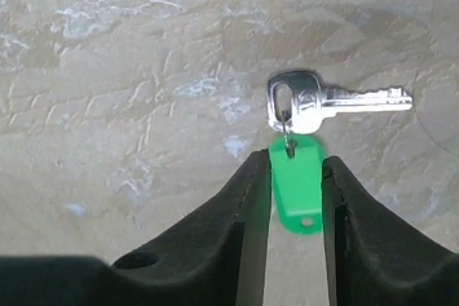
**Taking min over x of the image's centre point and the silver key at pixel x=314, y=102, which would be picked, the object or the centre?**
The centre

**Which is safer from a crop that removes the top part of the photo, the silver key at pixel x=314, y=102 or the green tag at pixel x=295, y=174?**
The green tag

